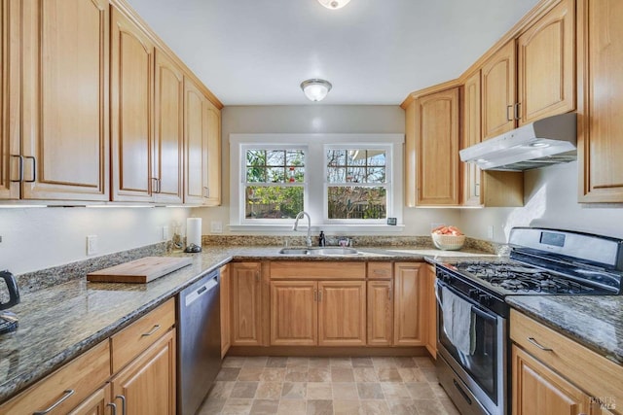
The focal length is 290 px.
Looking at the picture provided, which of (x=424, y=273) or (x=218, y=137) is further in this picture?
(x=218, y=137)

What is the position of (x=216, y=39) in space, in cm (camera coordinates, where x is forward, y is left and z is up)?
(190, 61, 108)

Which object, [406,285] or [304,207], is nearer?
[406,285]

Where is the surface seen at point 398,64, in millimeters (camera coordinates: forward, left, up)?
(2229, -659, 1082)

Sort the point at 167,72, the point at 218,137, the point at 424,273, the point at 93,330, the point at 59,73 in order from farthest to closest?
1. the point at 218,137
2. the point at 424,273
3. the point at 167,72
4. the point at 59,73
5. the point at 93,330

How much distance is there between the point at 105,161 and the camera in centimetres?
143

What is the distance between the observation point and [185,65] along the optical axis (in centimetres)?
225

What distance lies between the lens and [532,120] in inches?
67.9

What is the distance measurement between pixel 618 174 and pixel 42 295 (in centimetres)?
257

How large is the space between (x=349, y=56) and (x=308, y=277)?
1746mm

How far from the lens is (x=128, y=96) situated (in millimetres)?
1607

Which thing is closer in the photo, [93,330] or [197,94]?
[93,330]

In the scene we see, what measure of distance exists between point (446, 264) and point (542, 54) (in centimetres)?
137

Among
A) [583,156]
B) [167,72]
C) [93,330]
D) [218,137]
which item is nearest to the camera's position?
[93,330]

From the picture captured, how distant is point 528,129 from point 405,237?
1.76 m

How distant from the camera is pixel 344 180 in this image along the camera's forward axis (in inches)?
127

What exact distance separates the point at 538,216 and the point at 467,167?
633 mm

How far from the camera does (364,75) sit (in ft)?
7.88

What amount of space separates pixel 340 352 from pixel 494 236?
66.0 inches

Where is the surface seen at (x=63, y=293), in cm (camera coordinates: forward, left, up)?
(138, 116, -41)

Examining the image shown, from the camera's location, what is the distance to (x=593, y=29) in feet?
4.40

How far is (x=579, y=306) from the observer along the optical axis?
1.22 meters

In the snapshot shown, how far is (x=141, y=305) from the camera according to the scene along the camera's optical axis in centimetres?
122
